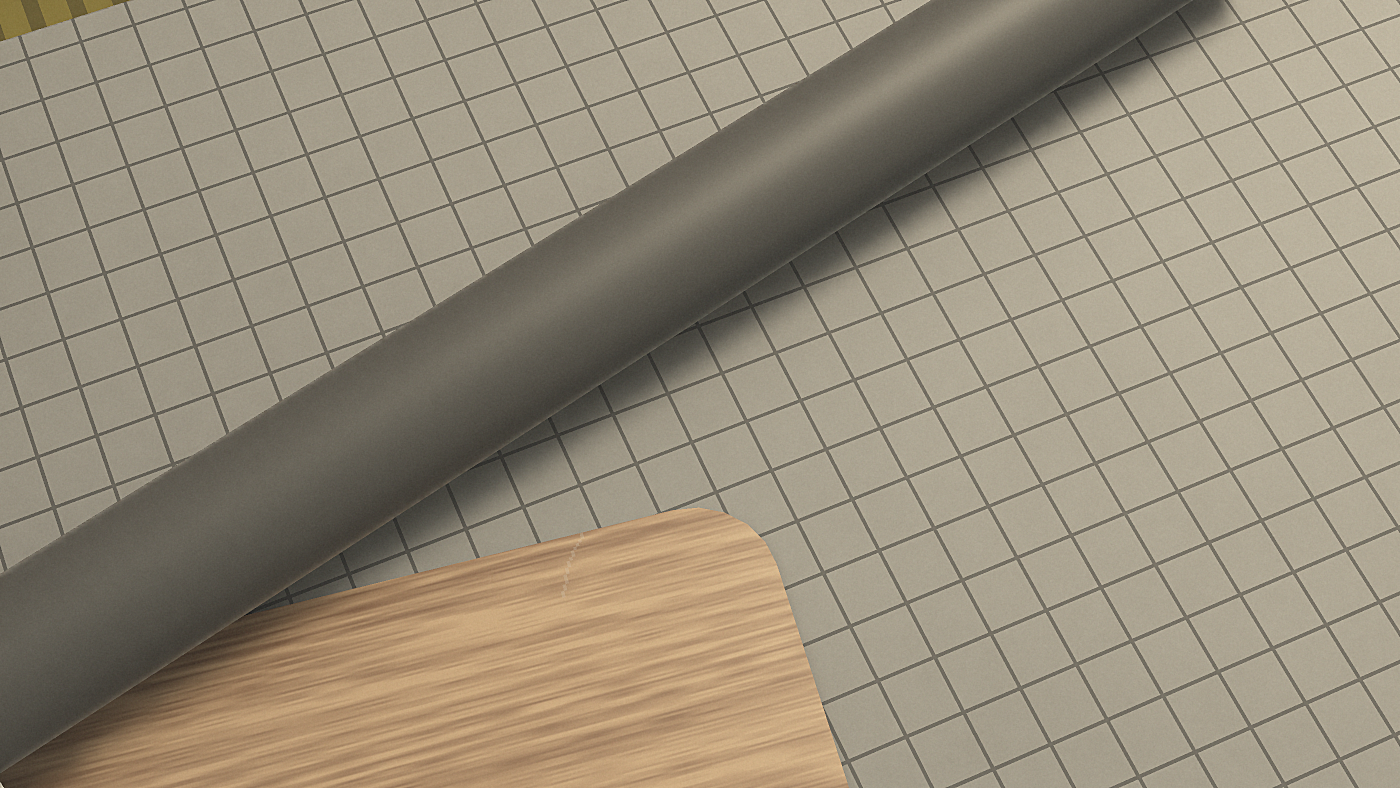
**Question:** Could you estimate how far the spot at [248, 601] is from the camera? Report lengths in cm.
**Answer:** approximately 31.6cm

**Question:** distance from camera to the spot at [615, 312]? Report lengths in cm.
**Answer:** approximately 33.2cm

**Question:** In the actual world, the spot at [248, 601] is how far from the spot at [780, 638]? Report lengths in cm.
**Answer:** approximately 8.2cm

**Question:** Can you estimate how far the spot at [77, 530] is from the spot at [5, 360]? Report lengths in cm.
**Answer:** approximately 5.2cm

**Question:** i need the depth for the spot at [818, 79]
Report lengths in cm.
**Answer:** approximately 35.3cm

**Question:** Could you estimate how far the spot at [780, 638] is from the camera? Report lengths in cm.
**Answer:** approximately 33.0cm

